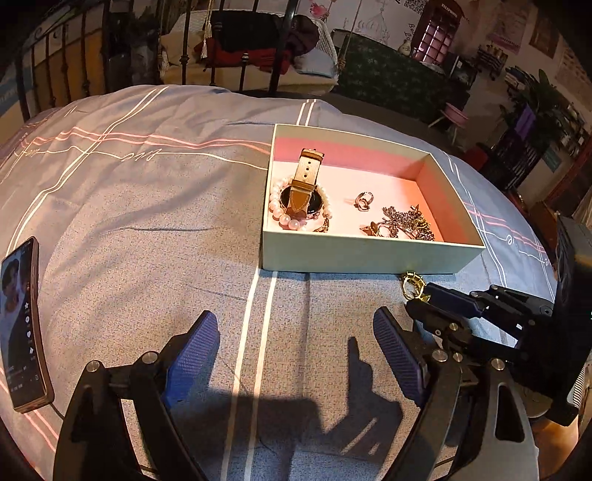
For the point at 147,137 versus the point at 435,312, the deeper object is the point at 147,137.
As far as I can tell, the point at 182,282 is 0.148 meters from the camera.
For the point at 379,420 versus the point at 165,98, the deeper object is the point at 165,98.
distance from the point at 201,306 to the point at 182,282 is roughly 0.025 meters
Seen from the camera, the point at 347,428 lies at a depth of 0.107 meters.
The estimated distance from the point at 435,312 to the point at 379,420 is 0.088 meters.
Taking depth into account, the point at 165,98 and the point at 347,428 are 0.515 meters apart.
Measured from the camera, the point at 201,306 is 0.140 meters away.
